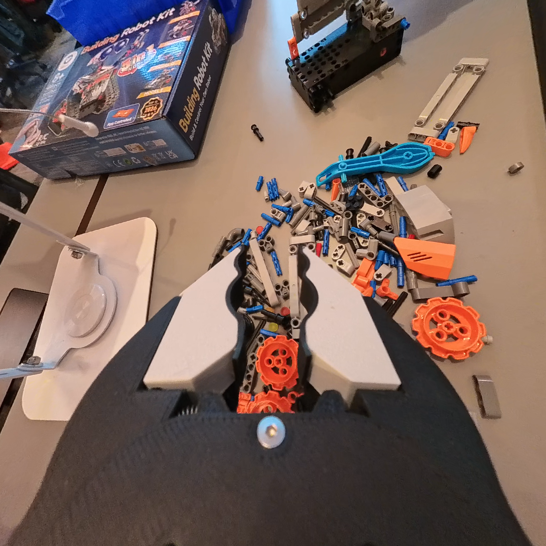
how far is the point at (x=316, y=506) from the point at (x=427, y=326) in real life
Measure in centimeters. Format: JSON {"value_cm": 15.5}
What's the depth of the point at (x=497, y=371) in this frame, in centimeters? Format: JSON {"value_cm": 14.6}
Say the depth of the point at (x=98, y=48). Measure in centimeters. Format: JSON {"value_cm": 36.6}
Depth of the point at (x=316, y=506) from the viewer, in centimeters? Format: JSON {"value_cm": 4.0}
